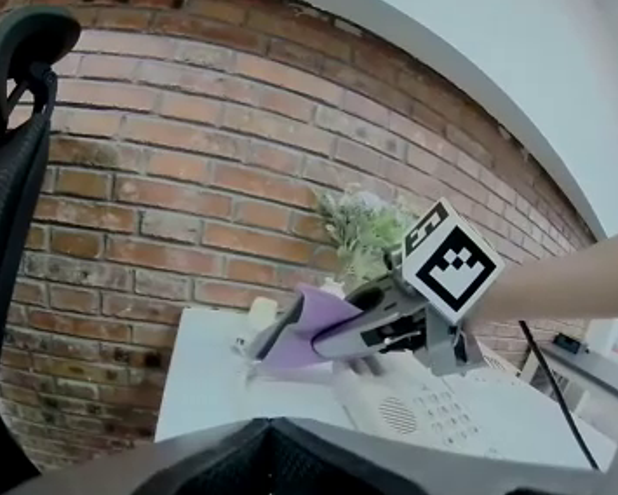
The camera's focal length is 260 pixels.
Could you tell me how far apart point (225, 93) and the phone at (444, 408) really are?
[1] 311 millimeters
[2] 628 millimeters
[2]

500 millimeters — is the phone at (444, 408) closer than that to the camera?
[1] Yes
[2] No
[1]

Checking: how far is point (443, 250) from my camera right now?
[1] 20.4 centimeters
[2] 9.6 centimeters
[1]

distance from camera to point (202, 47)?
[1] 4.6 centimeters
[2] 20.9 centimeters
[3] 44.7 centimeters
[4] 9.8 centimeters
[3]

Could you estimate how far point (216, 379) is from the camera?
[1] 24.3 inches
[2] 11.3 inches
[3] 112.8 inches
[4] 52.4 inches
[2]

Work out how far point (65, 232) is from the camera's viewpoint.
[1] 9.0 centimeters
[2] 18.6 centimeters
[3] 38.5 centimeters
[3]

